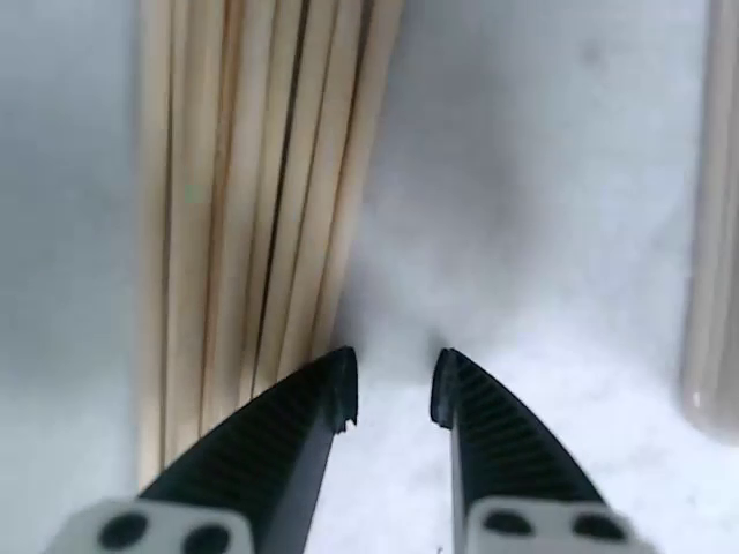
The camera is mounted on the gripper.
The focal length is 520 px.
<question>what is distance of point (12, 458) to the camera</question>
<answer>14.0 cm</answer>
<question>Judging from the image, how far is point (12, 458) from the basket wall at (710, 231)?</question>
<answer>19.4 cm</answer>
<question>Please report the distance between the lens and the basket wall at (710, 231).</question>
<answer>13.4 cm</answer>
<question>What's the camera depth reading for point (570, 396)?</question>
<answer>14.8 cm</answer>
